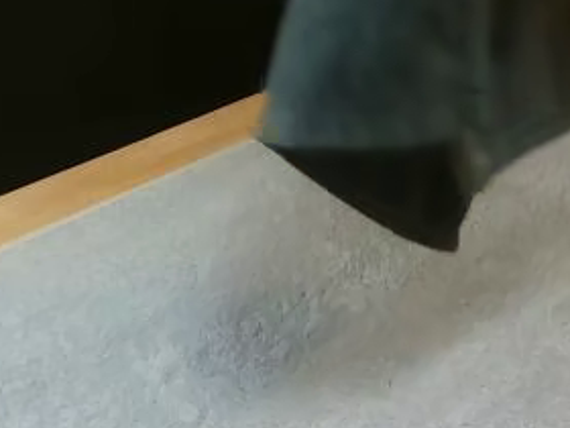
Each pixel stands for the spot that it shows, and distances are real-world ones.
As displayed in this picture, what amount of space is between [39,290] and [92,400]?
0.296 feet

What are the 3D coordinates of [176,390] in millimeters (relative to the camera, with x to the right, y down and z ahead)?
(-43, 70, 493)

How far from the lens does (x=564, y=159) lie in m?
0.623

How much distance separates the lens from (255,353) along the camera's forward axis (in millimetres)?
508

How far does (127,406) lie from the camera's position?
0.486 metres

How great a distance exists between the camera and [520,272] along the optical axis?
0.540 m

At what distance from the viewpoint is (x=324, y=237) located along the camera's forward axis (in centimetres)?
58.3

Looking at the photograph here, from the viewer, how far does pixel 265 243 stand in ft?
1.912

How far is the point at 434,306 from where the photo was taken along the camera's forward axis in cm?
52.6

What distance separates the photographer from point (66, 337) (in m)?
0.532

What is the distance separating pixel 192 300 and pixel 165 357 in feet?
0.135

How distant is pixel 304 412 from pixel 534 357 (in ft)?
0.314

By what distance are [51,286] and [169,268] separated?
0.053 m

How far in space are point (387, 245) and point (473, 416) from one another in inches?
4.77

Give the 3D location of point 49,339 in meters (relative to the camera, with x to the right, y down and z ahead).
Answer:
(-0.100, 0.053, 0.532)

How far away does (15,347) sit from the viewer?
1.737ft

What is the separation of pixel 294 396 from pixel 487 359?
0.079 metres

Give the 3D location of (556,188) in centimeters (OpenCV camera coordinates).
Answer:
(13.2, -1.3, 59.9)
